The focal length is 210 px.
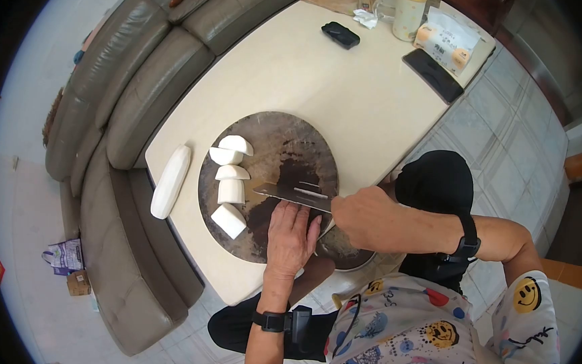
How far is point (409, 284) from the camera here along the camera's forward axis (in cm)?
31.5

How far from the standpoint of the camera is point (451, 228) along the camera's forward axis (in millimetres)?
183

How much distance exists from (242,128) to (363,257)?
69.8cm

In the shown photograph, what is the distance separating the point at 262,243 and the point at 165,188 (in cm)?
30.6

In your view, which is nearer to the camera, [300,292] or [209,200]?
[209,200]

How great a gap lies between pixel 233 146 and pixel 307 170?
14.9 cm

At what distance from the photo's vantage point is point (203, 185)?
1.471 feet

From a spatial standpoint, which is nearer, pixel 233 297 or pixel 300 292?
pixel 233 297

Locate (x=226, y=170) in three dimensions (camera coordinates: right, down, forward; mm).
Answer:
(-121, -21, 377)

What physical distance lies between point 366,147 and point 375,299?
30.7 cm

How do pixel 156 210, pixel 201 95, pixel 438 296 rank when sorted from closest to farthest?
1. pixel 438 296
2. pixel 156 210
3. pixel 201 95

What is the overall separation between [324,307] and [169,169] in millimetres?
831

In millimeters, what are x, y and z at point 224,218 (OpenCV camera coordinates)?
(-126, 67, 374)

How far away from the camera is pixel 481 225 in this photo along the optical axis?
0.557 feet

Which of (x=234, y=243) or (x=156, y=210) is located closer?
(x=234, y=243)

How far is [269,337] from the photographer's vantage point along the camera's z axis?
0.271 m

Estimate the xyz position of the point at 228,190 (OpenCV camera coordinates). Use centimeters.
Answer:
(-12.4, 1.6, 39.8)

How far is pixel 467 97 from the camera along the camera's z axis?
70.8 centimetres

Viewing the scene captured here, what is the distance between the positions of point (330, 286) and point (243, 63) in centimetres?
90.6

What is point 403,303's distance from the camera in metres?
0.286

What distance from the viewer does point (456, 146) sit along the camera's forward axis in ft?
2.356

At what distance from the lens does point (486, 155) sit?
653 mm

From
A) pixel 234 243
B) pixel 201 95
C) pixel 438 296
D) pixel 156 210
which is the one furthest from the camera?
pixel 201 95
